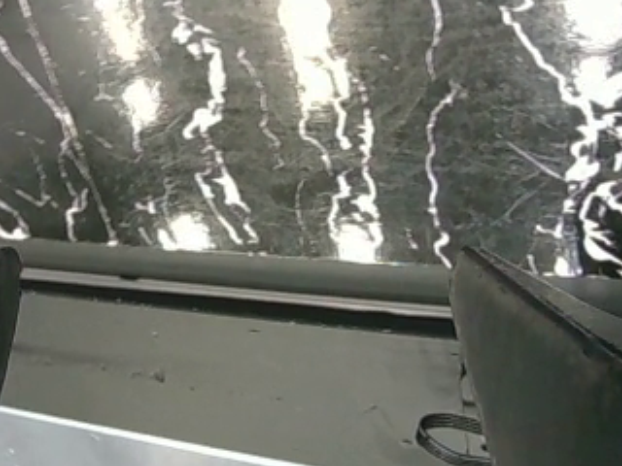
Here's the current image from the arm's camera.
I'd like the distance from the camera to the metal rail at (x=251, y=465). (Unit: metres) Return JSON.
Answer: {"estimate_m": 0.50}
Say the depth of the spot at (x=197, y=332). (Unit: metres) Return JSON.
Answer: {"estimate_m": 0.43}
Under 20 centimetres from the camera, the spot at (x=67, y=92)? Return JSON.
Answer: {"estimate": false}
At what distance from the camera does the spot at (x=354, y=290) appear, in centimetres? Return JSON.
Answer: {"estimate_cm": 38}
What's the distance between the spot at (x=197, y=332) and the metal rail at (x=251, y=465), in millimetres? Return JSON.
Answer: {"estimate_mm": 115}
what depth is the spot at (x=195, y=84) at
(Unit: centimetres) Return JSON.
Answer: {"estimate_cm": 32}
